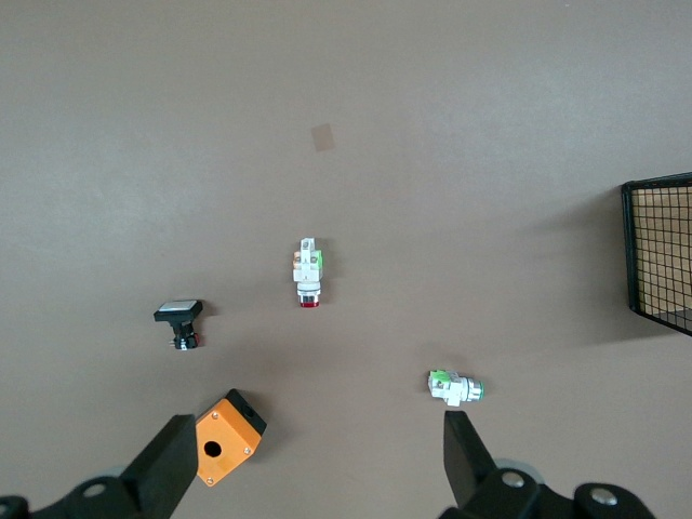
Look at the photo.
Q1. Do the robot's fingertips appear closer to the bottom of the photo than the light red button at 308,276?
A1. Yes.

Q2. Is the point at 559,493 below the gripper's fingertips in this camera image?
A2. Yes.

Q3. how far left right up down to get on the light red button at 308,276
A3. 3.8 cm to the left and 2.0 cm up should do it.

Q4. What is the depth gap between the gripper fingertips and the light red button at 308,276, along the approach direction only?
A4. 32.8 cm from the fingertips.

